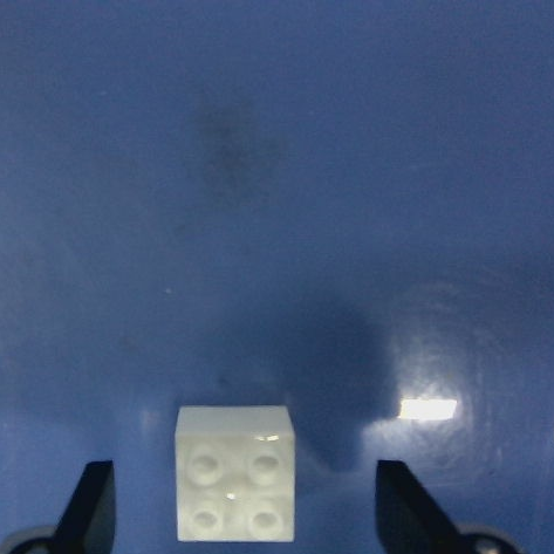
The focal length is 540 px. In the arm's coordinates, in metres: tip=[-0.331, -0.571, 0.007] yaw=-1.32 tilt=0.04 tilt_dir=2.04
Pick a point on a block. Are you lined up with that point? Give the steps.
Block: pixel (236, 474)
Spot straight below the gripper: (248, 478)
Gap right in the picture ~ -0.003 m
Gap up in the picture ~ 0.004 m
Picture right, in the arm's axes = (cos(yaw), sin(yaw)) = (cos(-1.32), sin(-1.32)) = (0.248, -0.969)
Picture up, in the arm's axes = (-sin(yaw), cos(yaw)) = (0.969, 0.248)
Move = gap right * picture right + gap up * picture up = -0.003 * (0.248, -0.969) + 0.004 * (0.969, 0.248) = (0.003, 0.004) m
Goal = tip + move = (-0.331, -0.571) + (0.003, 0.004) = (-0.328, -0.567) m
Distance to move = sqrt(0.003**2 + 0.004**2) = 0.005 m
Lined up (within 0.02 m)? 0.005 < 0.02, so yes
